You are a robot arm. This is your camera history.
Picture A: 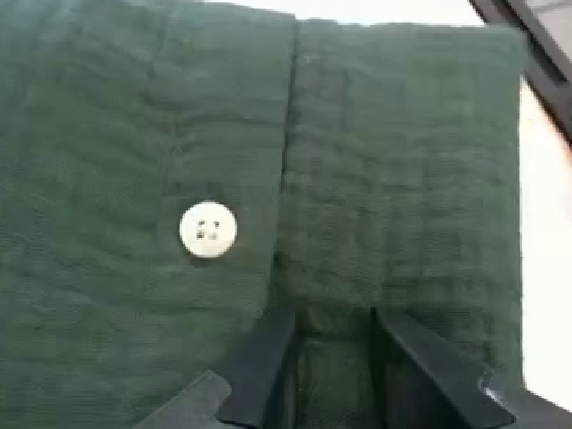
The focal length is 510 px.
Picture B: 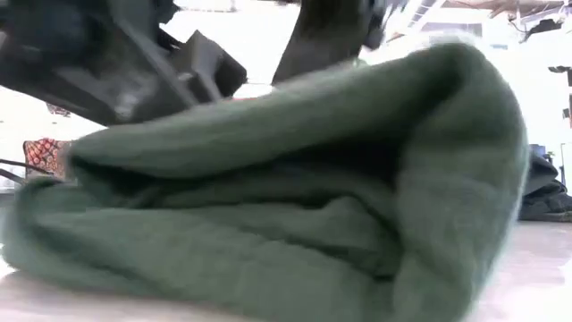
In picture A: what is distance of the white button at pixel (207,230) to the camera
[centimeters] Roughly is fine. Approx. 13 cm.
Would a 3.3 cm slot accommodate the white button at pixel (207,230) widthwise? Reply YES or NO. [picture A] YES.
